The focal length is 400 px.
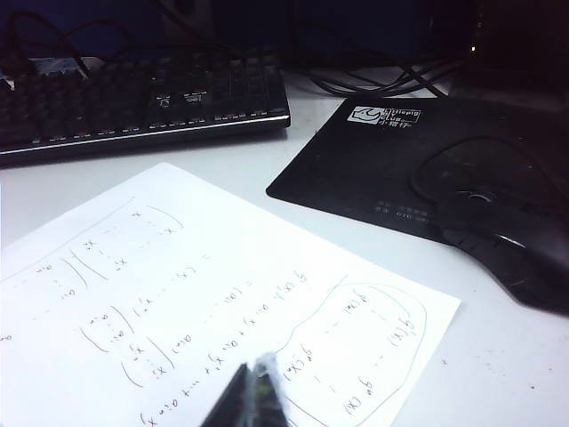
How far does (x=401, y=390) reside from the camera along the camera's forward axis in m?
0.209

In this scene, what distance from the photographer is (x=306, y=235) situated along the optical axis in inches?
11.94

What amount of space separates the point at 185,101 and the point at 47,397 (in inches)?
11.12

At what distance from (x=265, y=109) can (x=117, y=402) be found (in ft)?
0.898

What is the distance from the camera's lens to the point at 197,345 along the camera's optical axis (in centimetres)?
23.5

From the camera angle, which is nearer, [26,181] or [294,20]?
[26,181]

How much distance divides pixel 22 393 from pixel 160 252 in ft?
0.382

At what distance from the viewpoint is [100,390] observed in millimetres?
218

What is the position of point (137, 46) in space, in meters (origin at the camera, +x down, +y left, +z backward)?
(-0.212, 0.195, -0.521)

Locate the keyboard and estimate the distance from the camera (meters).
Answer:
(132, 107), 0.401 meters

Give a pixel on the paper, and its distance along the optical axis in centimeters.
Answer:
(214, 294), 26.4 centimeters

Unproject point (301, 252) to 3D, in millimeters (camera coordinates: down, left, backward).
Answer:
(29, -9, -290)

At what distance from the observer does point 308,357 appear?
0.226 meters

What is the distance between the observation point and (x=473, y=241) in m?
0.269

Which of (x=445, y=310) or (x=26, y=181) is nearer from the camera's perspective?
(x=445, y=310)

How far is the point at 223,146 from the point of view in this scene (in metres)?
0.412

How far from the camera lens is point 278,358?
22.6 cm

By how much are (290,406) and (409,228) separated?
0.509 feet

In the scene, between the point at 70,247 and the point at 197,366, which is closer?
the point at 197,366
